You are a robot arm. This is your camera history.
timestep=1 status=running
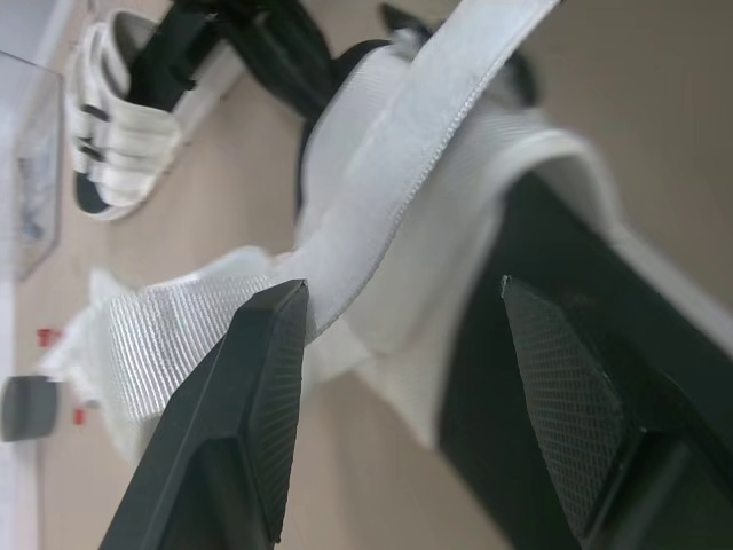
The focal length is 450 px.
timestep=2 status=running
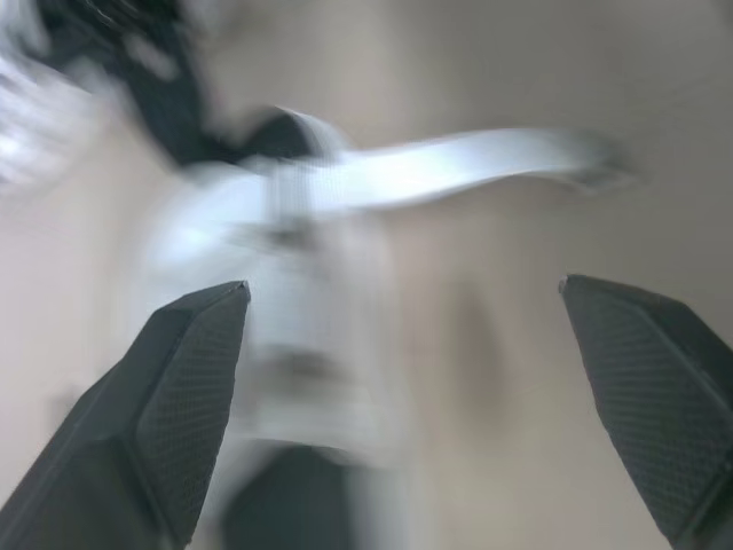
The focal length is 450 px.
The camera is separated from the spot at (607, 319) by 3.3 inches.
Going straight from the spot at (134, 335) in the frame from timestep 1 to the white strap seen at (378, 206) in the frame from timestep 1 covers 2.5 inches.
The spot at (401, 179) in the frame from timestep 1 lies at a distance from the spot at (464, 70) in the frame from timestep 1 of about 1.0 inches.
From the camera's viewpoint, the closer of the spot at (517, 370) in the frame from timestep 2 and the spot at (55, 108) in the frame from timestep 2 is the spot at (517, 370) in the frame from timestep 2.
